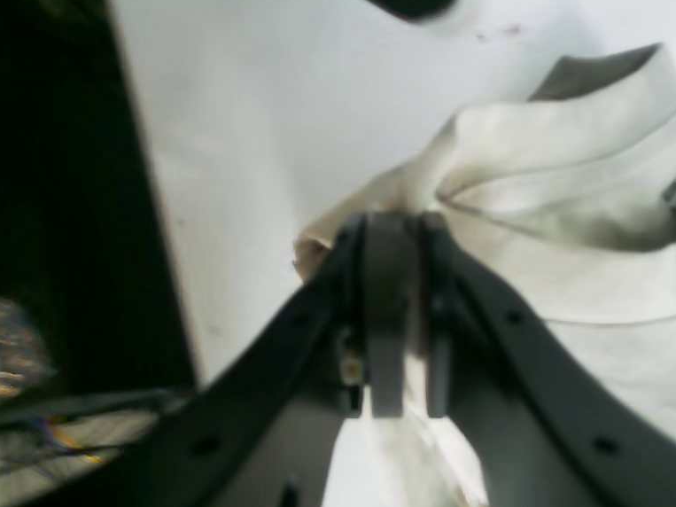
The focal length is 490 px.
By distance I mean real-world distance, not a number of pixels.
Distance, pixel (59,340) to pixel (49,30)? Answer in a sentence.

Between pixel (59,340) and pixel (49,30), the distance is 39.8 cm.

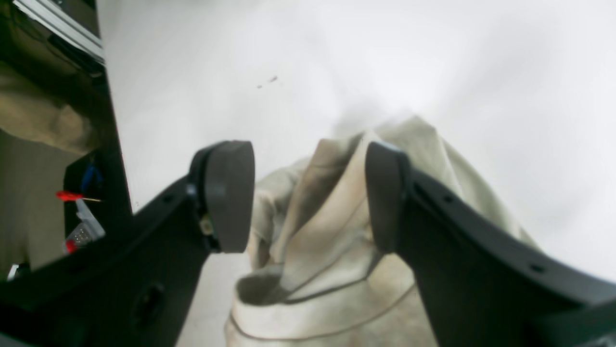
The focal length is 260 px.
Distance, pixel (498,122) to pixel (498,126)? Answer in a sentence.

Between pixel (498,122) and pixel (498,126), the distance is 0.4 cm.

